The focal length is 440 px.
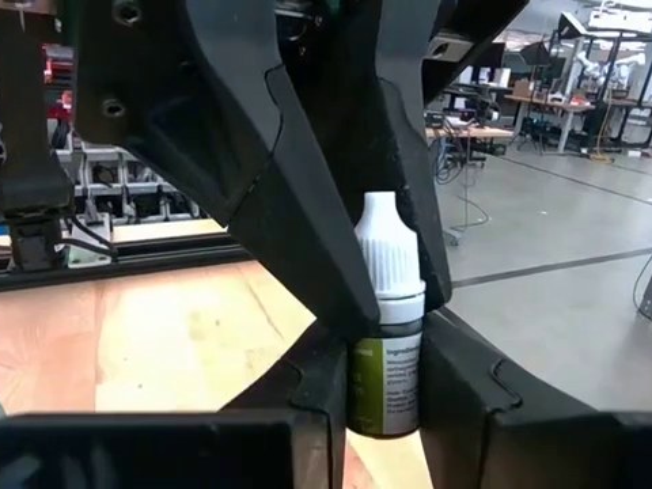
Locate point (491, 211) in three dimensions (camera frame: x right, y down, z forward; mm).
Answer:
(1407, -283, 3721)

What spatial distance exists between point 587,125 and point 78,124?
6932mm

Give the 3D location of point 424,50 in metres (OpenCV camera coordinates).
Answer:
(0.024, -0.047, 0.106)

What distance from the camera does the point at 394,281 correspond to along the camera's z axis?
0.08 meters

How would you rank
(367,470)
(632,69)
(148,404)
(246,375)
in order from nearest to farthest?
1. (367,470)
2. (148,404)
3. (246,375)
4. (632,69)

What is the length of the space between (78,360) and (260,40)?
0.44 metres

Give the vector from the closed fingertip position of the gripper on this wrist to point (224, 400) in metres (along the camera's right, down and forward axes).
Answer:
(-0.103, 0.121, 0.285)

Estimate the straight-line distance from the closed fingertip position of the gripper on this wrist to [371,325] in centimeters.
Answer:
2.9

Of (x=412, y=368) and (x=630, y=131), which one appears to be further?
(x=630, y=131)

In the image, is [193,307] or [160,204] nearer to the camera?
[193,307]

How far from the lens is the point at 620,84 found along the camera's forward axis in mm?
5373

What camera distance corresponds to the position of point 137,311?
0.51 meters

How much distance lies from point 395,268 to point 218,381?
0.37m

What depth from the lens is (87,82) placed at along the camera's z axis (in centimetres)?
8.6

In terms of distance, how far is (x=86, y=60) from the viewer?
8.1 centimetres

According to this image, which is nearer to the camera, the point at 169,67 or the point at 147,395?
the point at 169,67

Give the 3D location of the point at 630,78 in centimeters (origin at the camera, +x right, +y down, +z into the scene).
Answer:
(374.9, -204.6, 530.7)

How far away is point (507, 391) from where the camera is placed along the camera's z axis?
6.2cm

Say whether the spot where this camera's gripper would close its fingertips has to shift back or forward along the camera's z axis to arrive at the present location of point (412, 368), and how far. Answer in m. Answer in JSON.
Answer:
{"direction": "back", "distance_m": 0.023}

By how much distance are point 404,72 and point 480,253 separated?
2971mm

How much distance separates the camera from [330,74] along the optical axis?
4.37 inches

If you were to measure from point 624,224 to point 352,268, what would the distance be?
4350mm

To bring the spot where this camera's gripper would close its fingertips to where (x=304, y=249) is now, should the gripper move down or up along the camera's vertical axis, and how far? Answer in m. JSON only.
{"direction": "up", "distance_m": 0.018}

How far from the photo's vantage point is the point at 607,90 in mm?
5435

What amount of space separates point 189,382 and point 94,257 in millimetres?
266

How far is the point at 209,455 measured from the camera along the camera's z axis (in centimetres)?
3.5

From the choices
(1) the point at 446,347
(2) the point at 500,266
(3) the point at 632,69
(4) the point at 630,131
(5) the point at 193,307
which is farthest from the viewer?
(4) the point at 630,131
